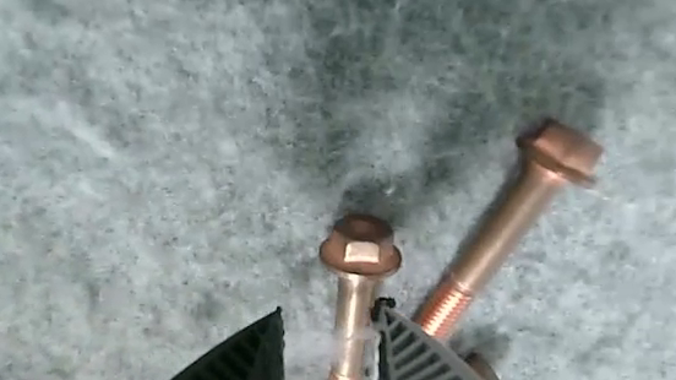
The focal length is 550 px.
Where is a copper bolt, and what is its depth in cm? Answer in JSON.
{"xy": [557, 155], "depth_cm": 12.6}
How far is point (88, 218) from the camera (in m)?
0.138
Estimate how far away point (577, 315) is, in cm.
16.4
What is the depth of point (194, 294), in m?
0.150
